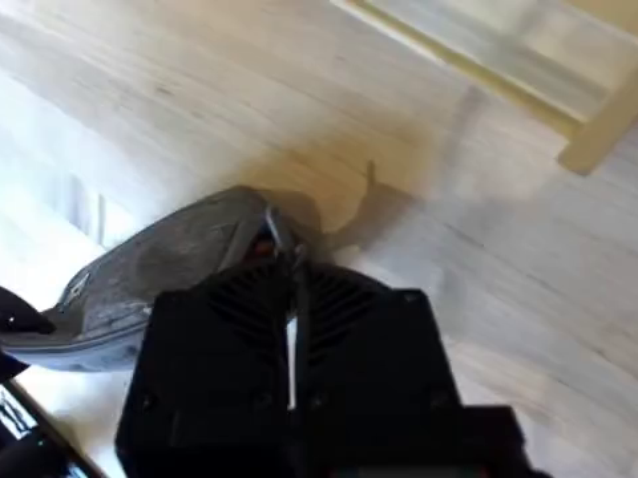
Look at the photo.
camera to the spot at (113, 239) distance pls
a: 79.0 centimeters b: 115.4 centimeters c: 37.0 centimeters d: 54.1 centimeters
c
Which object has the greater depth, the spot at (525, 106) or the spot at (184, 84)?
a: the spot at (525, 106) b: the spot at (184, 84)
b
Give me the range from the camera to the spot at (84, 57).
a: 19.5 centimeters b: 11.6 centimeters c: 6.9 centimeters d: 32.9 centimeters
d
Depth-wise, which is further back, the spot at (451, 244) or the spot at (122, 29)?
a: the spot at (451, 244) b: the spot at (122, 29)
b
